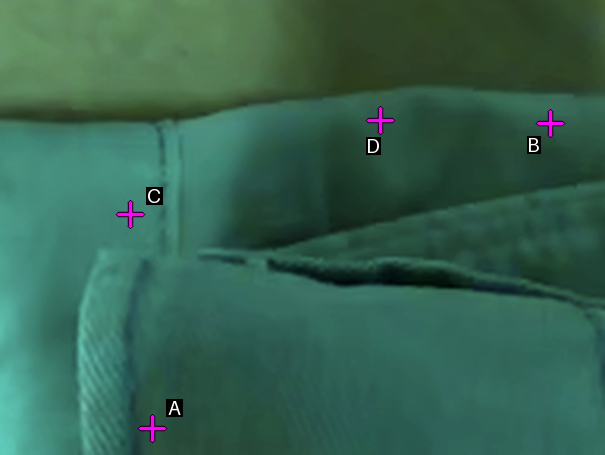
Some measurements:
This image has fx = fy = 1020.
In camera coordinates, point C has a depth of 17.4 centimetres.
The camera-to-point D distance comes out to 18.9 centimetres.
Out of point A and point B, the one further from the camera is point B.
